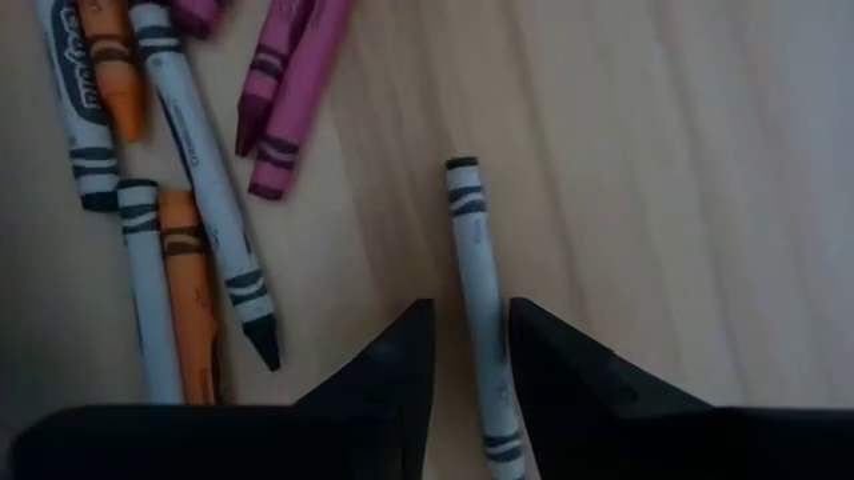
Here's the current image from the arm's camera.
is it lined up with the lone grey crayon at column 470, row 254 within 0.03 m or not Yes.
